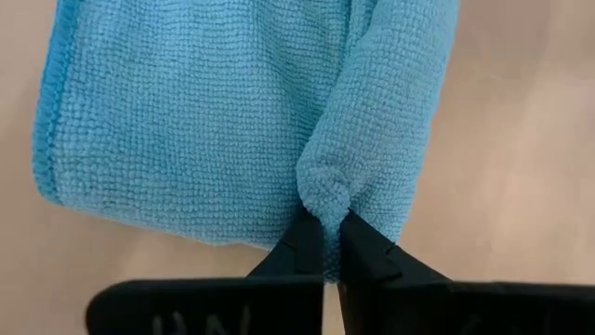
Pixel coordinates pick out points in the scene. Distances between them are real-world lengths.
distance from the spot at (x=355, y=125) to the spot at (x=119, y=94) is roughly three inches
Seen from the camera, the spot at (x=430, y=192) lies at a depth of five inches.
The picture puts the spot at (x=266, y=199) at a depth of four inches.
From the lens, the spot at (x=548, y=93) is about five inches away.
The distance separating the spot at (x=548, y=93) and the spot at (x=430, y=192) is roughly three inches.
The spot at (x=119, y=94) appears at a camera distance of four inches.
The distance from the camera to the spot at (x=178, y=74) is four inches.
